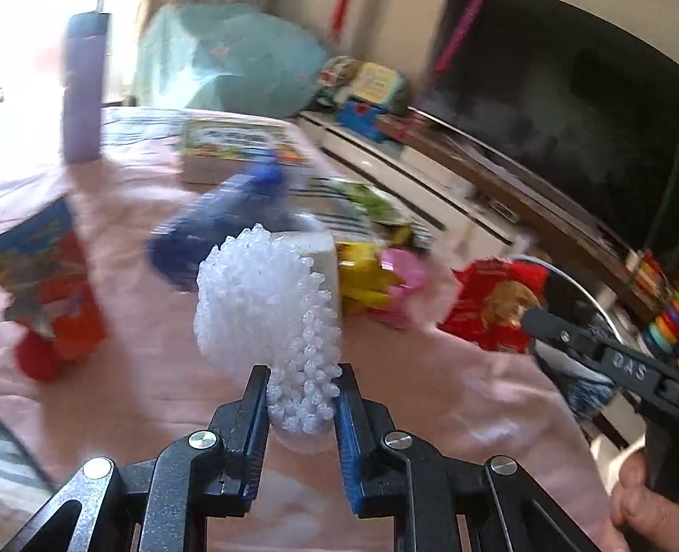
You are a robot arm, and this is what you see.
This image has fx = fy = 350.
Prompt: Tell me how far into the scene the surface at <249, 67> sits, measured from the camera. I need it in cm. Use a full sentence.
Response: Looking through the camera, the surface at <249, 67> is about 142.2 centimetres away.

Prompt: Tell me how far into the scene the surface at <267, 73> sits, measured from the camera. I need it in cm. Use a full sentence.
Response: Looking through the camera, the surface at <267, 73> is about 145.6 centimetres away.

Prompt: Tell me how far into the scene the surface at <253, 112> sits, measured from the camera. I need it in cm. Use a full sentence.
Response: Looking through the camera, the surface at <253, 112> is about 149.7 centimetres away.

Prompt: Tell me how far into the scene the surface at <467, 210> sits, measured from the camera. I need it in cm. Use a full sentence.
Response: Looking through the camera, the surface at <467, 210> is about 115.9 centimetres away.

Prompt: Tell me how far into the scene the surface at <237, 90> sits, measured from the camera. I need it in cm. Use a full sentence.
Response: Looking through the camera, the surface at <237, 90> is about 137.3 centimetres away.

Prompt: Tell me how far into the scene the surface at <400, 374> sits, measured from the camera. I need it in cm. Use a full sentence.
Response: Looking through the camera, the surface at <400, 374> is about 23.5 centimetres away.

